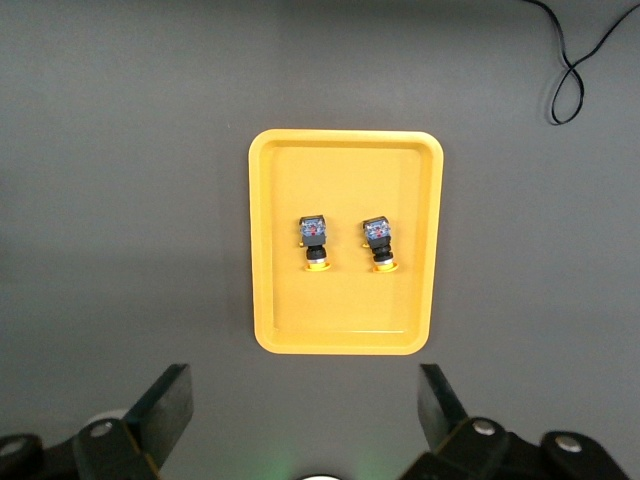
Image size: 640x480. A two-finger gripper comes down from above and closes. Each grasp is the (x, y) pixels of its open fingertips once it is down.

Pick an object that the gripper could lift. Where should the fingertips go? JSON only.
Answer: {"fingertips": [[297, 243], [333, 239]]}

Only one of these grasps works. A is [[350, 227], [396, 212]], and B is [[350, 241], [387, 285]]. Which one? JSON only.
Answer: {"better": "A", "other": "slips"}

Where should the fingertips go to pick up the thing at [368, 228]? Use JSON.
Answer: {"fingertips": [[362, 249], [397, 240]]}

